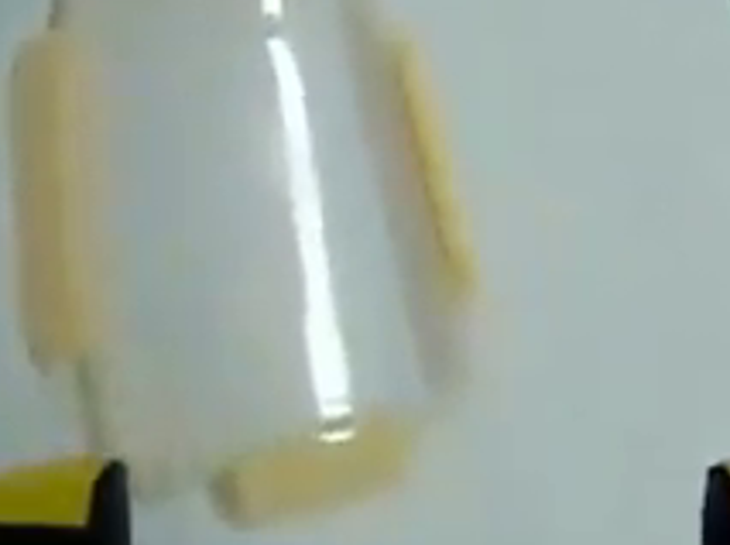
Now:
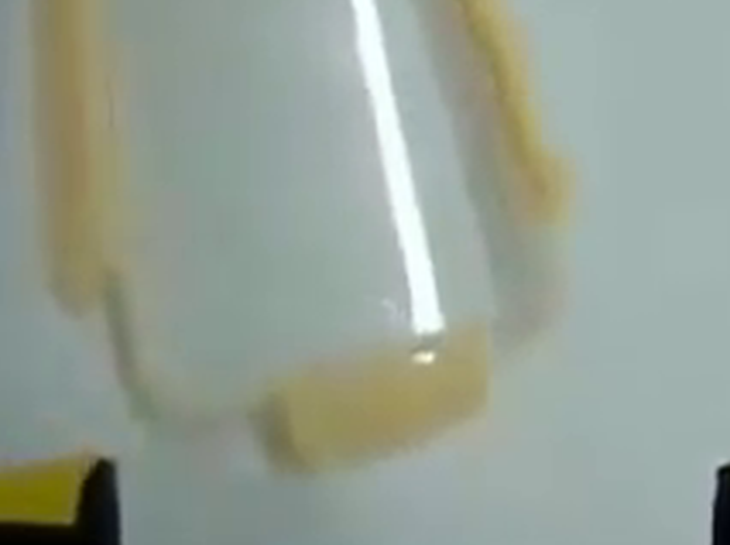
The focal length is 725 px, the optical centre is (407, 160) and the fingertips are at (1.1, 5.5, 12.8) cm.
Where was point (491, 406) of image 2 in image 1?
[408, 475]
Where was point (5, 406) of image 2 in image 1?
out of view
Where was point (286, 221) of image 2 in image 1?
[234, 304]
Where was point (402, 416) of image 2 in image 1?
[330, 482]
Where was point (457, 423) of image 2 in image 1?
[378, 489]
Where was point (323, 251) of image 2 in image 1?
[266, 334]
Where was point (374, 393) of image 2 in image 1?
[307, 461]
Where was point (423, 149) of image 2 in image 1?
[357, 244]
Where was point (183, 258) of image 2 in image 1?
[143, 330]
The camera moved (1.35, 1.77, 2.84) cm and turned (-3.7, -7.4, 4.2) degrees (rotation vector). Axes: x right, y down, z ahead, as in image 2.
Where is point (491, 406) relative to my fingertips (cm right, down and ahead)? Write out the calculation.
Match in image 1: (408, 475)
Lens distortion: significant, but it mostly cancels in the depth
Corrected for the turn = (408, 475) rotated by (3.7, 7.4, -4.2) degrees = (522, 419)
Disparity in x = 522 - 491 = 31 px
Pixels from centre = 522 - 407 = 115 px
Depth = (focal length * move right - pixels from centre * move ahead) / disparity = (725 * 1.35 - 115 * 2.84) / 31 = (978.75 - 326.6) / 31 = 652.15 / 31 = 21.0 cm
Right of the camera ≈ 2.5 cm
Down from the camera ≈ 7.4 cm
From the fingertips = (right, down, depth) - fingertips = (2.5, 7.4, 21.0) - (1.1, 5.5, 12.8) = (1.4, 1.9, 8.2) cm
Between the fingers? no
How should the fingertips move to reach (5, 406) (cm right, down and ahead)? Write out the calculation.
Match in image 1: out of view, so can't triangulate
Depth by eye ≈ 17.3 cm
Right of the camera ≈ -11.4 cm
Down from the camera ≈ 6.9 cm
From the fingertips = (right, down, depth) - fingertips = (-11.4, 6.9, 17.3) - (1.1, 5.5, 12.8) = (-12.5, 1.4, 4.5) cm
Between the fingers? no
